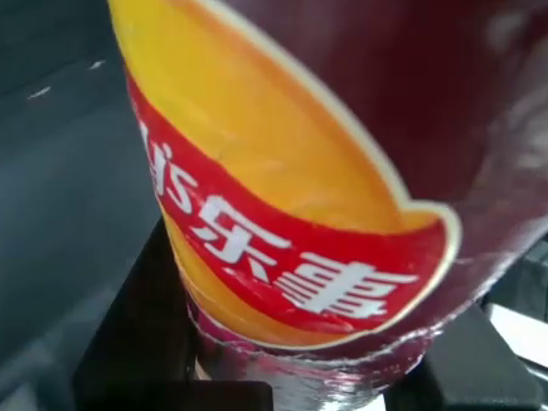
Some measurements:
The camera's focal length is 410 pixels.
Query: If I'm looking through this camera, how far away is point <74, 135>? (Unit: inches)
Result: approx. 14.0 in
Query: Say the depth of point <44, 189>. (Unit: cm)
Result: approx. 31.3 cm
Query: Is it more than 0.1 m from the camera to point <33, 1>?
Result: yes
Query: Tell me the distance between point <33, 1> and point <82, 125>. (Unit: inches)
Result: approx. 4.4 in
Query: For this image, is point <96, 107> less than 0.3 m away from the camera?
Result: no
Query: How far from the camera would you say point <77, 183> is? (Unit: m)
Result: approx. 0.321 m
